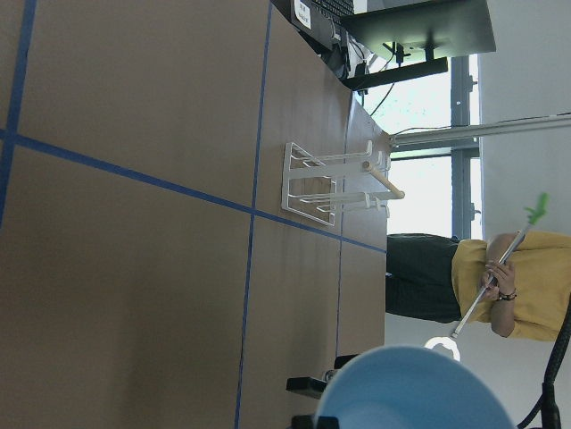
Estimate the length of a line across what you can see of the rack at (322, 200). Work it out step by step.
Actual size ≈ 20.5 cm
Opposite edges: (283, 184), (389, 182)
Size in pixels = sqrt((389 - 283)^2 + (184 - 182)^2) = 106 px
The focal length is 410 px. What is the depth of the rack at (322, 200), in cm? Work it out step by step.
Depth = focal length * actual size / size in pixels = 410 * 20.5 / 106 = 79.3 cm
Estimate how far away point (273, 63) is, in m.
0.779
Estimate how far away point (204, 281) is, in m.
0.601
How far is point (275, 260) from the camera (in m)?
0.773
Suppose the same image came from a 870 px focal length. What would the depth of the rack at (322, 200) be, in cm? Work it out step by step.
Depth = focal length * actual size / size in pixels = 870 * 20.5 / 106 = 168.3 cm
